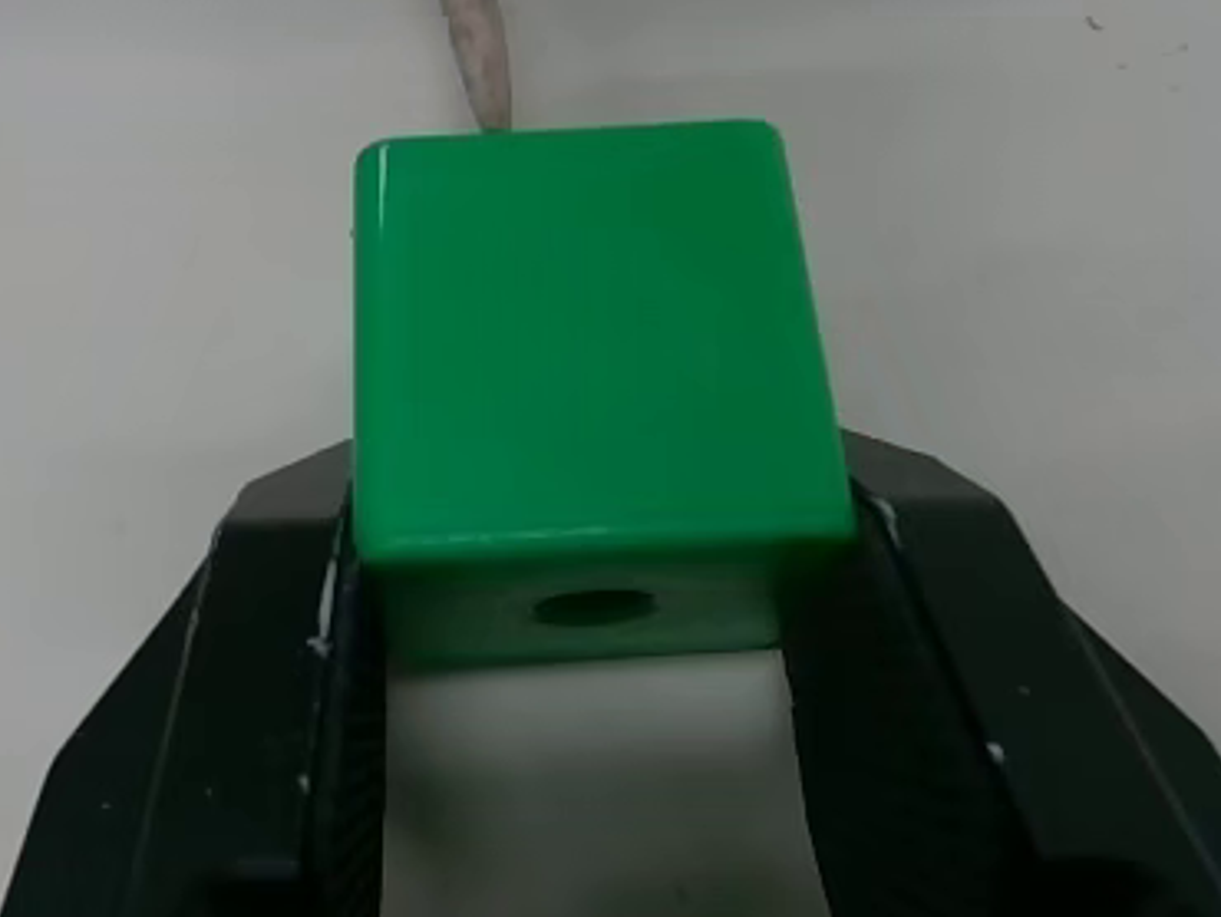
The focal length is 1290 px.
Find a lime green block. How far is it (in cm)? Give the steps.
Pixel: (598, 466)
Endpoints: (357, 407), (825, 379)
Span in pixels = √((825 - 357)² + (407 - 379)²) = 469 px
Real span ≈ 2.8 cm
Depth = focal length · real span / span in pixels = 1290 · 2.8 / 469 = 7.7 cm
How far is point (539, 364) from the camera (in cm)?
7.7
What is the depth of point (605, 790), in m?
0.093
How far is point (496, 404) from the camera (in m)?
0.076
